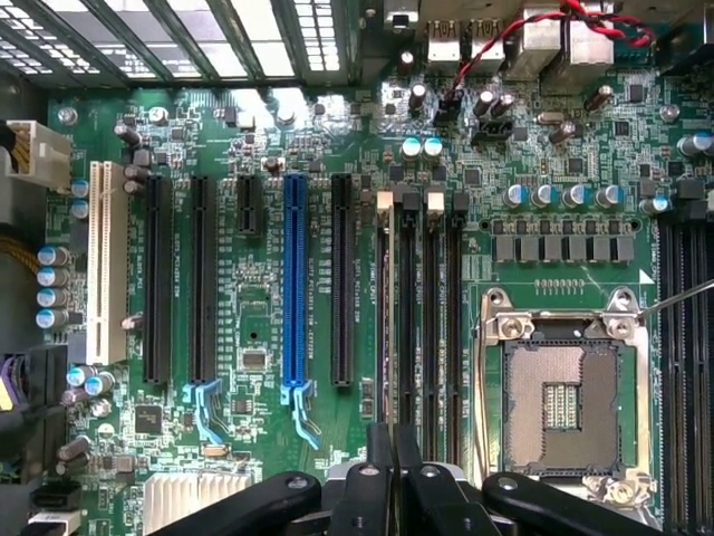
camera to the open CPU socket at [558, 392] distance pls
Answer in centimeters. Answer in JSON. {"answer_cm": 19.1}
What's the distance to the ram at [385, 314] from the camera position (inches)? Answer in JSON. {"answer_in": 7.7}
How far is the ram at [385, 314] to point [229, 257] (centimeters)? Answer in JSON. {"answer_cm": 7.4}
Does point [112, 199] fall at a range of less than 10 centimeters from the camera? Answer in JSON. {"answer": false}
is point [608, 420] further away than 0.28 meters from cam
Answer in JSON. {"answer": false}
